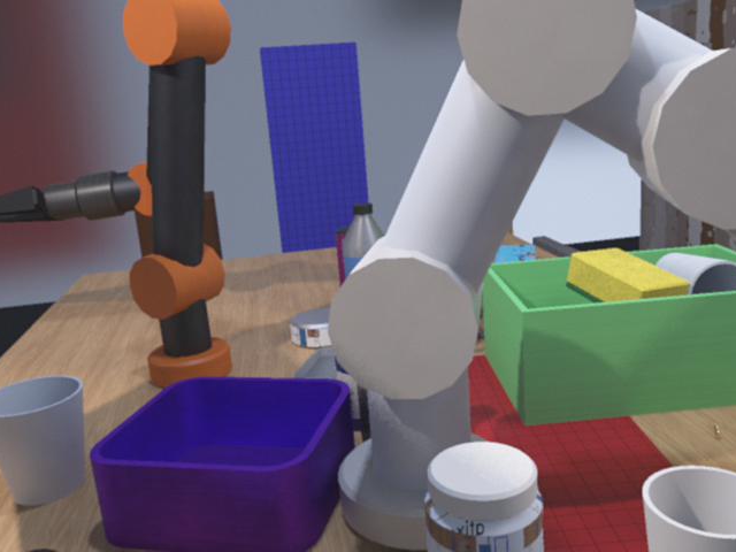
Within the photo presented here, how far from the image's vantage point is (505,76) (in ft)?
1.415

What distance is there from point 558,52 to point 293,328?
0.630m

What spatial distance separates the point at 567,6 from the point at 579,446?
40.5cm

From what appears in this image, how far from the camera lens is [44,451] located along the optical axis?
0.618 metres

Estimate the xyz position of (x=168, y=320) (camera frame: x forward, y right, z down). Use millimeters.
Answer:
(865, -244, 54)

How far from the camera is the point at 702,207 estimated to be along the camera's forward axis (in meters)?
0.412

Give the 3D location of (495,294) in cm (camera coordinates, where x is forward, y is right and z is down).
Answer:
(79.4, 14.5, 2.2)

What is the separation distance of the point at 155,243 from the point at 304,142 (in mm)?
1662

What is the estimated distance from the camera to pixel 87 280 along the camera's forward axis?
148.9 centimetres

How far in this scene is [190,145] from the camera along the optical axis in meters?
0.802

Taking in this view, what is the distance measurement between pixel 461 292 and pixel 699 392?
36.8 centimetres

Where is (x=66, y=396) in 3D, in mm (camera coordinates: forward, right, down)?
(679, -289, 115)

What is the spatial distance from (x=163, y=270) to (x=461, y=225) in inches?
18.27

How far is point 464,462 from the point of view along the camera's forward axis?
1.222 ft

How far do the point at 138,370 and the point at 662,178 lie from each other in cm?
73.8

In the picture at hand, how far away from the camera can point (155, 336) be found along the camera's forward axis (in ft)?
3.541

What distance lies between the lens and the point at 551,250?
230.4 centimetres

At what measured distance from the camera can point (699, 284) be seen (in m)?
0.827
